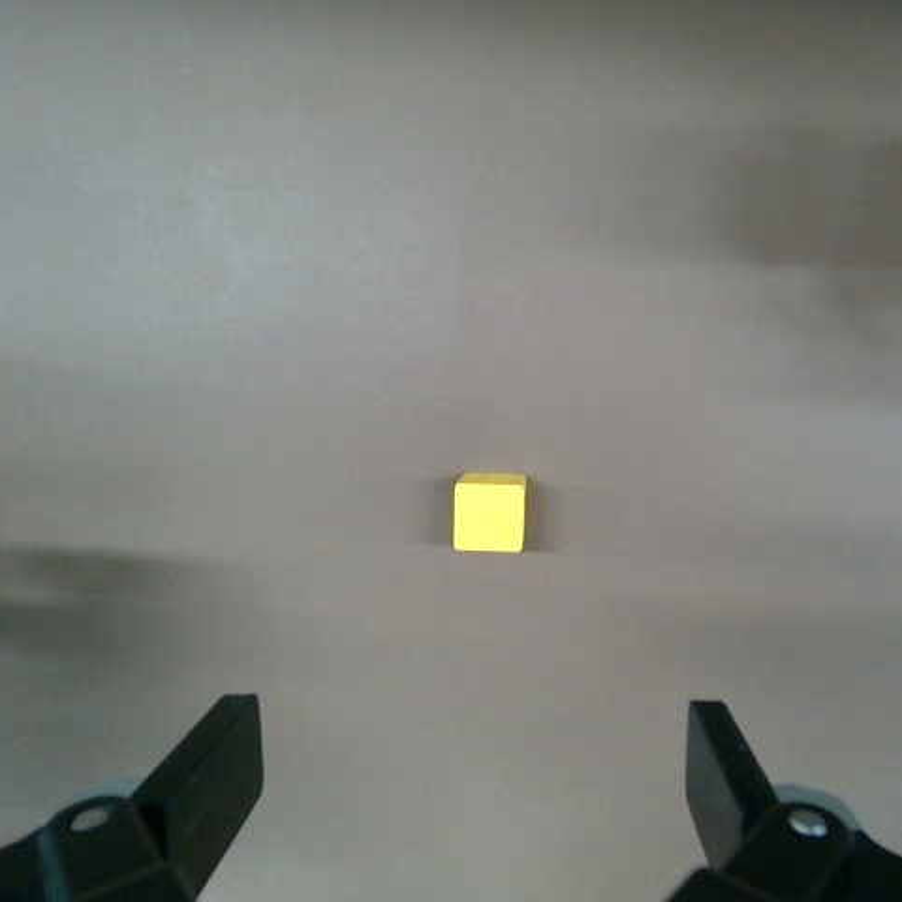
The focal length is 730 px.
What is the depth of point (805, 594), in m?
0.571
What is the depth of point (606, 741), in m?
0.594
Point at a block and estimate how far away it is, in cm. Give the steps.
Position in the image: (491, 513)
Endpoints: (489, 474), (489, 551)
Apparent size = 551 - 474 = 77 px
Actual size ≈ 5.6 cm
Distance = focal length * actual size / apparent size = 730 * 5.6 / 77 = 53.1 cm
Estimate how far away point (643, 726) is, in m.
0.591
